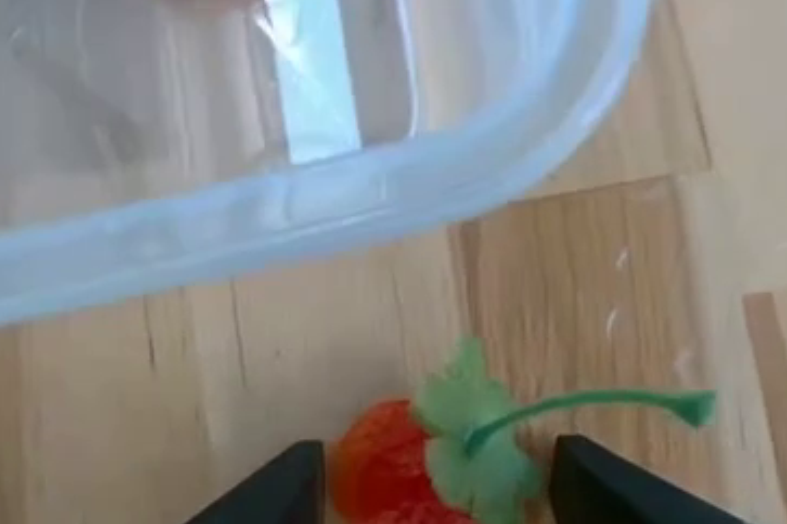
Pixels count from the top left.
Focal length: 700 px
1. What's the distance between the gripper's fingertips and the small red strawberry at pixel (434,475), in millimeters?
Straight-line range from the fingertips to the small red strawberry at pixel (434,475): 12 millimeters.
